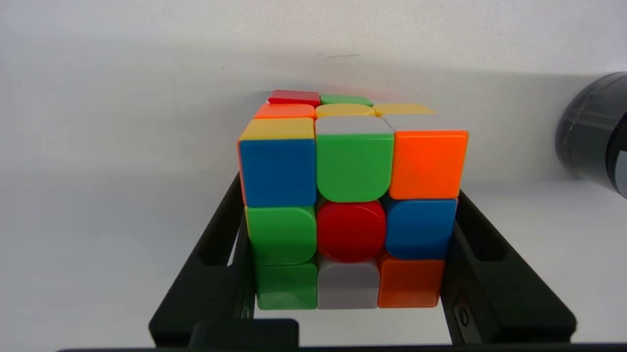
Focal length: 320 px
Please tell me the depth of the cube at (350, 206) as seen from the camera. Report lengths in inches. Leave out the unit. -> 3.5
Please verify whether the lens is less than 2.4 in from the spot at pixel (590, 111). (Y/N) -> N
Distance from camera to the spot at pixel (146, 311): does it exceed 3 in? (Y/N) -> Y
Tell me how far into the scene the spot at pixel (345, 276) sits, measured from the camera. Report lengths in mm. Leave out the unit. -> 98
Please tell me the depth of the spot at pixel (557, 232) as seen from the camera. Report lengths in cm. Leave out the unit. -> 16.1
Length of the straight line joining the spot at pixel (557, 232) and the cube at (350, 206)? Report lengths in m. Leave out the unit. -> 0.137
